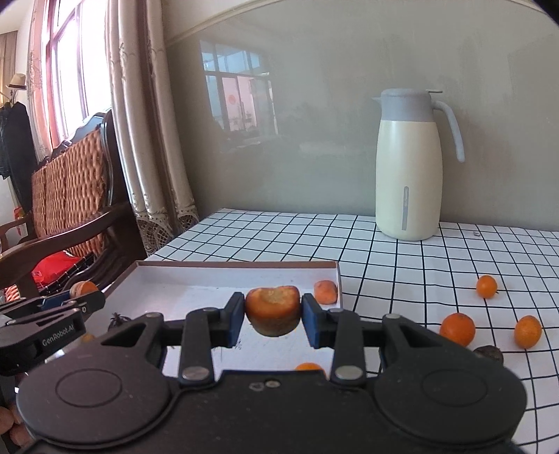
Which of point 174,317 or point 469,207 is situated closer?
point 174,317

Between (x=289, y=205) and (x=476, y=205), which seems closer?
(x=476, y=205)

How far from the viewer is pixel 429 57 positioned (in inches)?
14.03

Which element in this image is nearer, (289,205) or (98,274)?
(289,205)

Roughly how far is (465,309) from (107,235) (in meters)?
0.941

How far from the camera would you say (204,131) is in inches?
26.14

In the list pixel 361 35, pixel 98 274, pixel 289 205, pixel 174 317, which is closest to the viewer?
pixel 174 317

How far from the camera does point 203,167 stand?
0.713 meters

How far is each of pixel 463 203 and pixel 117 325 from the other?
0.669 metres

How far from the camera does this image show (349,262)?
0.407m

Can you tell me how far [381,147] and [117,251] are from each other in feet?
2.696

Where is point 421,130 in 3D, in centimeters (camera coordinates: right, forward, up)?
(24.2, 35.0, 17.5)

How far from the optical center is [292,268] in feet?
1.134

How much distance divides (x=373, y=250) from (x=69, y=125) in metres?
1.854

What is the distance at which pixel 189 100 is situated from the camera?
2.102 ft

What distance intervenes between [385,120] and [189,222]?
0.586 metres

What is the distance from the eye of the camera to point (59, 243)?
530 millimetres

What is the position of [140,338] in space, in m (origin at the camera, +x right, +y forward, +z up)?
(-0.042, 0.070, -0.032)

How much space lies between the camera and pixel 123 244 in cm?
75.9

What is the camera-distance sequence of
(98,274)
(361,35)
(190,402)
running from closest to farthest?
(190,402), (361,35), (98,274)

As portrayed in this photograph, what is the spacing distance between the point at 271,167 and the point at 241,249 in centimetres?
24.0

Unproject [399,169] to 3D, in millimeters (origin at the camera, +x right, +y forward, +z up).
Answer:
(211, 391, 113)

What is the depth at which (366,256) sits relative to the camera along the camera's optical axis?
41.3cm
